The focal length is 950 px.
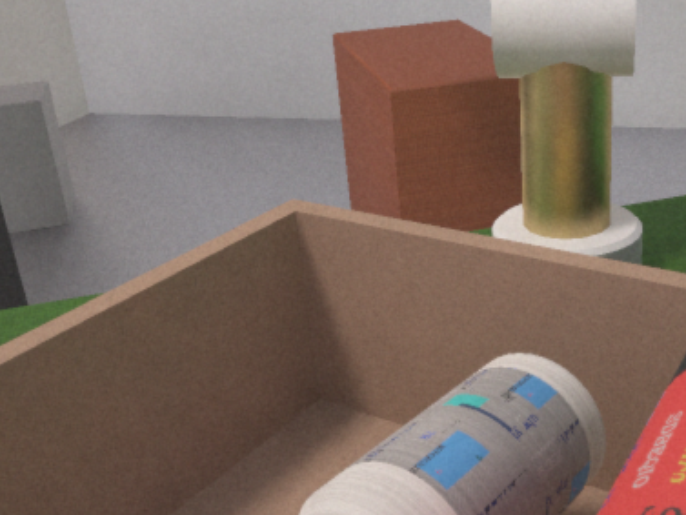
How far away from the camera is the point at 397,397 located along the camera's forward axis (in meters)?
0.514

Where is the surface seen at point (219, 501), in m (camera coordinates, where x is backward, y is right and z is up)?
(-0.479, -0.060, -0.121)

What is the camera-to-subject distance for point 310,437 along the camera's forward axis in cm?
52.0

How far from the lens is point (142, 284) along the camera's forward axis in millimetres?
440

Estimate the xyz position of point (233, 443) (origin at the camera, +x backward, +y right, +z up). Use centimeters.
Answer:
(-50.1, -5.6, -9.7)

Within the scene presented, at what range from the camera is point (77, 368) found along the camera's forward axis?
414 mm

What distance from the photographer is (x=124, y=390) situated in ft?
1.433

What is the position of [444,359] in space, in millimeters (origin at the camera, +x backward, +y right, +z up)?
(-481, 52, -52)

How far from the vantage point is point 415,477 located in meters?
0.308

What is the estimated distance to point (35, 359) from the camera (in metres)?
0.397

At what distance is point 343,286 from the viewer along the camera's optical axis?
0.507 meters

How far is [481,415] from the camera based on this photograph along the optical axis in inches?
13.44
